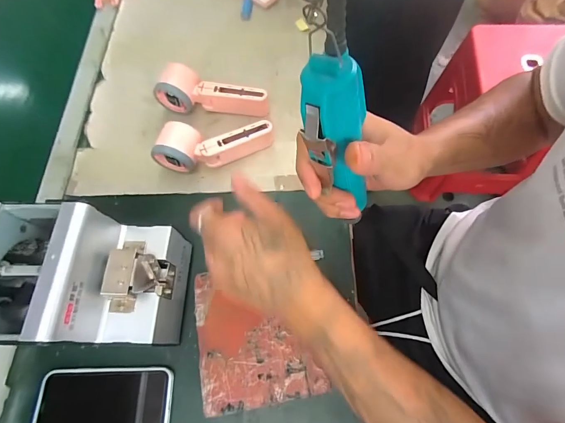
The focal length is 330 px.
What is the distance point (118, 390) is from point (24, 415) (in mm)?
102

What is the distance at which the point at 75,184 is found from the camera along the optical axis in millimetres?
489

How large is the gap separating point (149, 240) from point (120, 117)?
0.272 m

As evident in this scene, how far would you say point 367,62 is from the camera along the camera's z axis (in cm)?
74.5

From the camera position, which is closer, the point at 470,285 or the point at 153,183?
the point at 470,285

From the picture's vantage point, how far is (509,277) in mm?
315

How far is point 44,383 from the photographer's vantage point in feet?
1.264

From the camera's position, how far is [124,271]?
0.330m

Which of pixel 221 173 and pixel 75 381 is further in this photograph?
pixel 221 173

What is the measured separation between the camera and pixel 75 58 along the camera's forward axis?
1.276 meters

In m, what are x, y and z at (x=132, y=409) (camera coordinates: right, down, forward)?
(-0.164, 0.217, 0.371)

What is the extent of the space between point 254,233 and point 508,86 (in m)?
0.349

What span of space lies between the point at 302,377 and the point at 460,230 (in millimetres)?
337

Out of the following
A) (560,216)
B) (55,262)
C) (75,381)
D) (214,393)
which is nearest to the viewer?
(560,216)

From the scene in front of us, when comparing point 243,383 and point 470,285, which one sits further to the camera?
point 470,285

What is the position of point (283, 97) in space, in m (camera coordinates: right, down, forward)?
(0.002, -0.179, 0.513)

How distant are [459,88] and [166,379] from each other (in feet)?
3.423

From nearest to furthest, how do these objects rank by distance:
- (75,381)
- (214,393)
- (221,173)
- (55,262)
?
(55,262)
(214,393)
(75,381)
(221,173)

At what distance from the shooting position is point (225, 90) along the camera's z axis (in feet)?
1.602

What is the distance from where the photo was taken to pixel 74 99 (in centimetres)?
54.8

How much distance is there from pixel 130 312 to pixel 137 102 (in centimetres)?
36.8

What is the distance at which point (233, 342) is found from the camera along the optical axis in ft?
1.181

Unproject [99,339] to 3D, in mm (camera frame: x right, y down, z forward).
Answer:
(-177, 124, 329)
